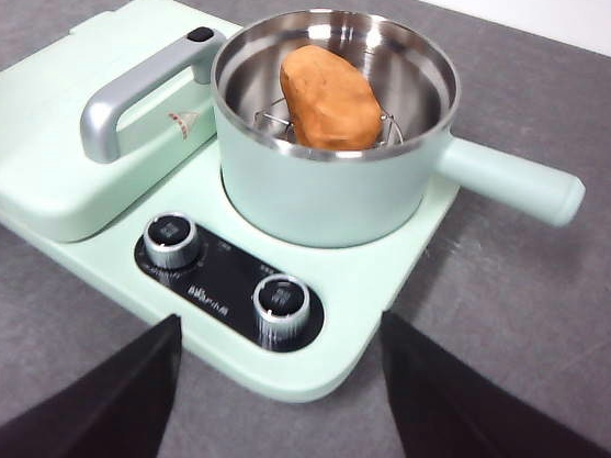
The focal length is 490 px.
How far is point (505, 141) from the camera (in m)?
0.496
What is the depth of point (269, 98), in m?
0.367
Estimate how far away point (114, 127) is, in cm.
32.2
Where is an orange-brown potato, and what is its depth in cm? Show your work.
Location: (330, 97)
Edges: (290, 110), (370, 86)
Size in the image = sqrt((370 - 290)^2 + (110 - 86)^2) = 84 px
Actual size: about 5.4 cm
Depth = focal length * actual size / size in the image = 490 * 5.4 / 84 = 31.5 cm
